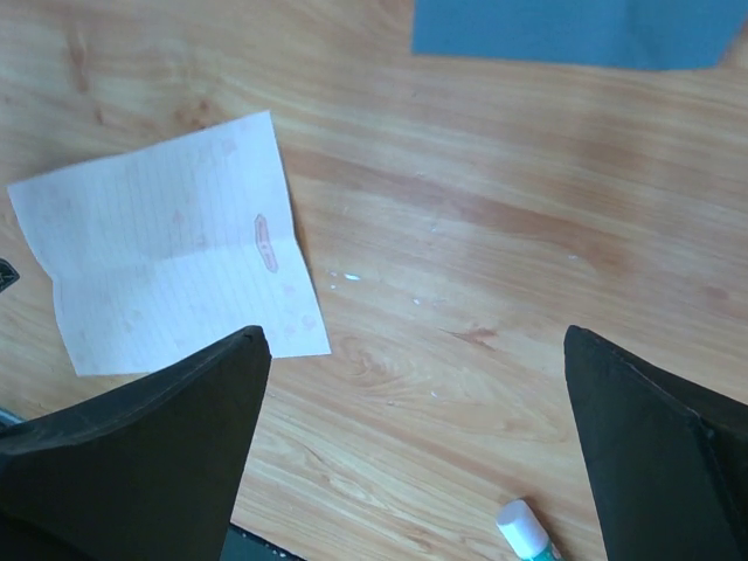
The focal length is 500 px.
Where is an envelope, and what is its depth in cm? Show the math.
Position in the image: (580, 29)
Edges: (413, 35), (736, 35)
Apparent size = 736 − 413 = 323 px
Physical size ≈ 13.2 cm
Distance from the camera = focal length × physical size / apparent size = 500 × 13.2 / 323 = 20.4 cm
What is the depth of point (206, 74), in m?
0.270
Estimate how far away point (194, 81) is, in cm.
27.4
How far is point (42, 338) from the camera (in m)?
0.371
